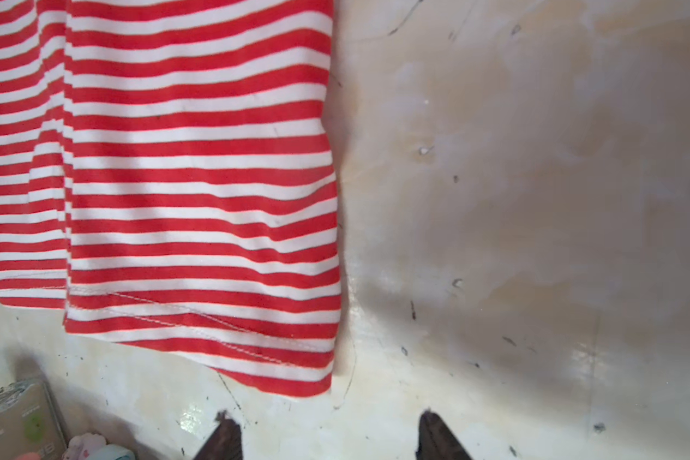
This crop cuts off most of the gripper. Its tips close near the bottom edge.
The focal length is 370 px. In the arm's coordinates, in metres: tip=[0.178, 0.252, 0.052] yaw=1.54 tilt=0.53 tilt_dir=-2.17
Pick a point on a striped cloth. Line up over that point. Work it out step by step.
Striped cloth: at (141, 34)
Where the gripper would land: (377, 356)
Gap right in the picture ≈ -0.090 m
Gap up in the picture ≈ 0.107 m
Picture right, in the arm's axes = (cos(yaw), sin(yaw)) = (cos(1.54), sin(1.54)) = (0.031, 1.000)
Picture up, in the arm's axes = (-sin(yaw), cos(yaw)) = (-1.000, 0.031)
Move = gap right × picture right + gap up × picture up = -0.090 × (0.031, 1.000) + 0.107 × (-1.000, 0.031) = (-0.110, -0.087) m
New position = tip + move = (0.178, 0.252) + (-0.110, -0.087) = (0.068, 0.165) m
Distance to move = √((-0.110)² + (-0.087)²) = 0.140 m
Lined up already (within 0.02 m)? 0.140 ≥ 0.02, so no
